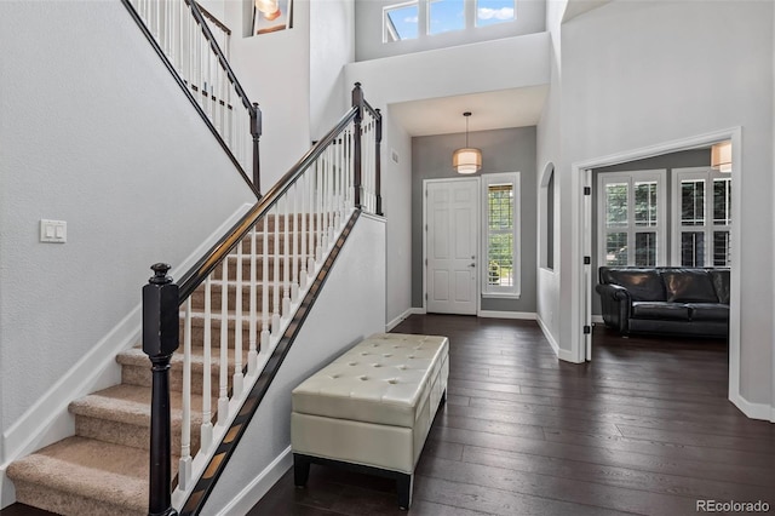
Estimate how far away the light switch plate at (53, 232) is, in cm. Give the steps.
Edge pixels: (39, 231), (67, 231)
True size ≈ 14.1 cm
Size in the image = 67 - 39 = 28 px
Focal length ≈ 370 px
Depth = focal length * true size / size in the image = 370 * 14.1 / 28 = 186.3 cm
